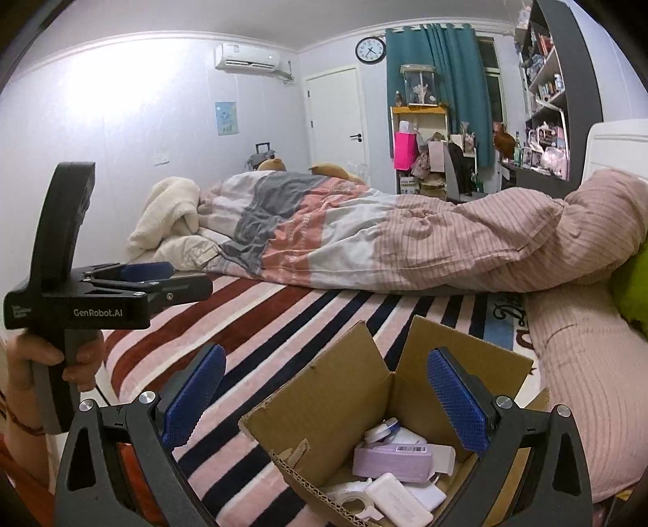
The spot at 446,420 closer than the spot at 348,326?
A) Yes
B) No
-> A)
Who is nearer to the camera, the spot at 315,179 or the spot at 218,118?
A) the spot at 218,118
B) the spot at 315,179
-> B)
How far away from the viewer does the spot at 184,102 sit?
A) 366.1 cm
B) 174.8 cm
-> B)
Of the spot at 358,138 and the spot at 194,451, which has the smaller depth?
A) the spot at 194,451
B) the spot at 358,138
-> A)
